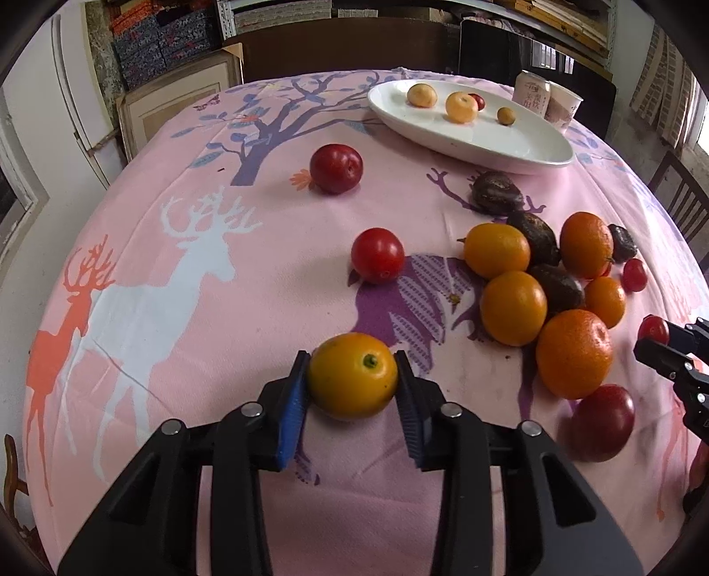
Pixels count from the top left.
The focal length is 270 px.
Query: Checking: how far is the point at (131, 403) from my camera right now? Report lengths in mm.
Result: 108
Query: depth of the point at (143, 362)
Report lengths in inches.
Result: 4.8
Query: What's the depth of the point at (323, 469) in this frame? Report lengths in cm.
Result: 10.1
